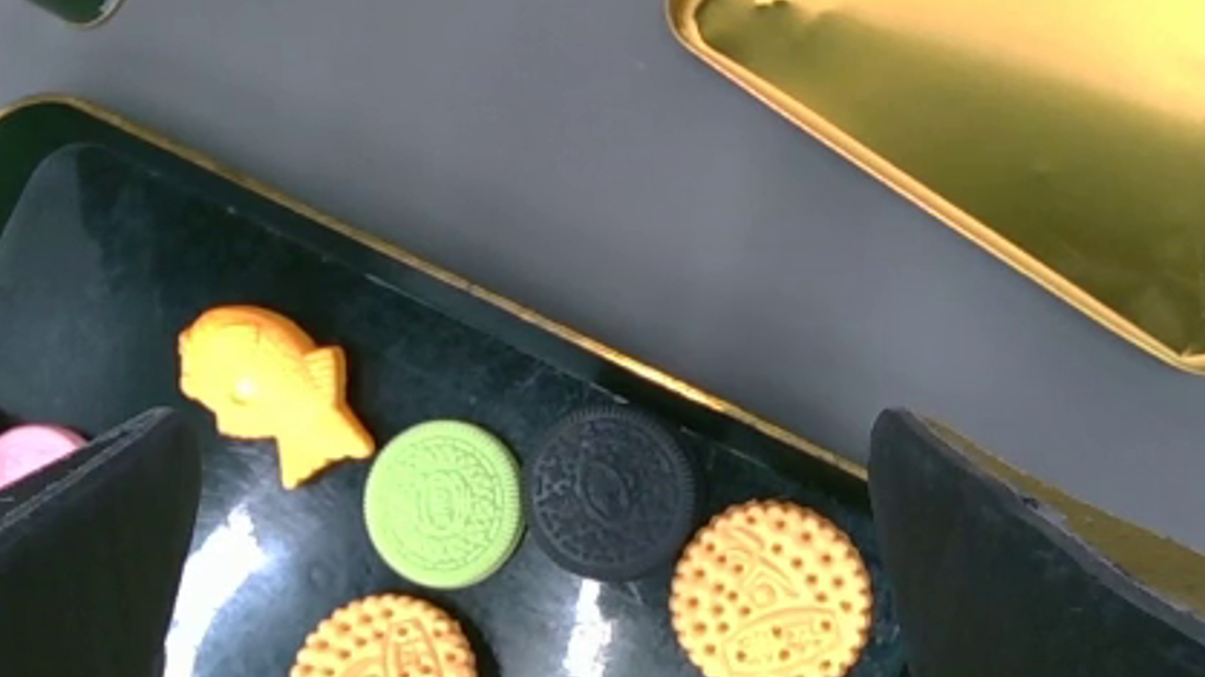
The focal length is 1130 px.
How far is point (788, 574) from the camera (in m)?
0.275
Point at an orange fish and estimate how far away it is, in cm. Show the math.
Position in the image: (275, 393)
Opposite edges: (194, 320), (361, 457)
Apparent span = sqrt((361 - 194)^2 + (457 - 320)^2) = 216 px
Actual span ≈ 6.1 cm
Distance = focal length * actual span / apparent span = 1130 * 6.1 / 216 = 31.9 cm
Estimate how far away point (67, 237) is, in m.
0.350
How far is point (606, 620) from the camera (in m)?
0.294
